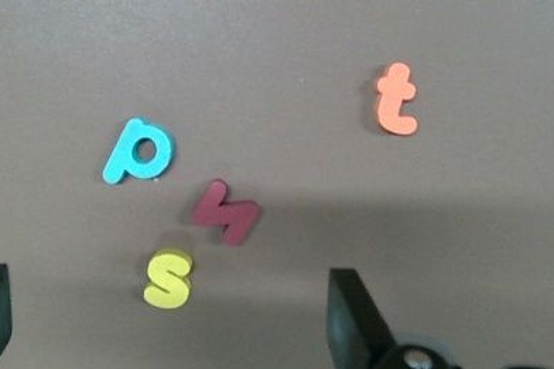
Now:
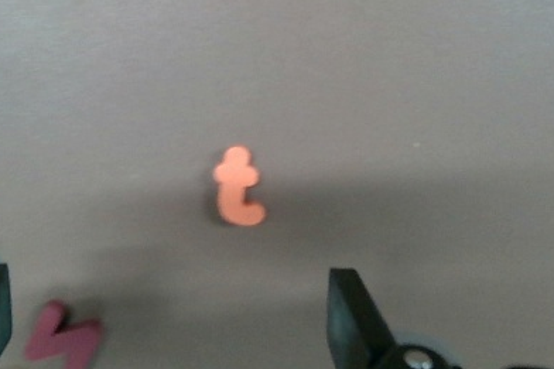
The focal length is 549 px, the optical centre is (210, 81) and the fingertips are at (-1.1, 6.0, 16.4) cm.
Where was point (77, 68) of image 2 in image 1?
out of view
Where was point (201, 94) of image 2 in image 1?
[371, 13]
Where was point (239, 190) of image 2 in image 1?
[397, 102]
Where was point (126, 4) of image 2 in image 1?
out of view
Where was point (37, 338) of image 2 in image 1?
[202, 208]
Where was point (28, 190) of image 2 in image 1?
[208, 79]
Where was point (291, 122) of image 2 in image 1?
[450, 48]
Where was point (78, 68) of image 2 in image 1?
out of view
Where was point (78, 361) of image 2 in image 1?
[234, 233]
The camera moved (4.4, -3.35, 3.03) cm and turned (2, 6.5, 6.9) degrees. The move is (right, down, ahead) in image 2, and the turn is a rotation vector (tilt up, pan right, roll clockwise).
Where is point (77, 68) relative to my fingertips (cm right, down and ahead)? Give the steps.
Match in image 1: out of view, so can't triangulate
Estimated depth ≈ 22.1 cm
Right of the camera = (x − centre x) × depth ÷ focal length = (77 − 210) × 22.1 ÷ 549 = -5.4 cm
Down from the camera = (y − centre y) × depth ÷ focal length = (68 − 81) × 22.1 ÷ 549 = -0.5 cm
Offset = (right, down, depth) − fingertips = (-5.4, -0.5, 22.1) − (-1.1, 6.0, 16.4) = (-4.3, -6.5, 5.7) cm
If I closed now, would that point be between the fingertips? no
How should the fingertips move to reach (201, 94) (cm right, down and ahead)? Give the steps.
Match in image 1: (371, 13)
Lens distortion: small
With the camera's turn undone = (371, 13) rotated by (-2, -6.5, -6.9) degrees = (297, 19)
Parallax in x = 297 − 201 = 96 px
Pixels from centre = 297 − 210 = 87 px
Depth = (focal length × move right − pixels from centre × move ahead) ÷ parallax = (549 × 4.4 − 87 × 3.03) ÷ 96 = (2415.6 − 263.61) ÷ 96 = 2151.99 ÷ 96 = 22.4 cm
Right of the camera = (x − centre x) × depth ÷ focal length = (201 − 210) × 22.4 ÷ 549 = -0.4 cm
Down from the camera = (y − centre y) × depth ÷ focal length = (94 − 81) × 22.4 ÷ 549 = 0.5 cm
Offset = (right, down, depth) − fingertips = (-0.4, 0.5, 22.4) − (-1.1, 6.0, 16.4) = (0.7, -5.5, 6.0) cm
If I closed now, would that point be between the fingertips? no
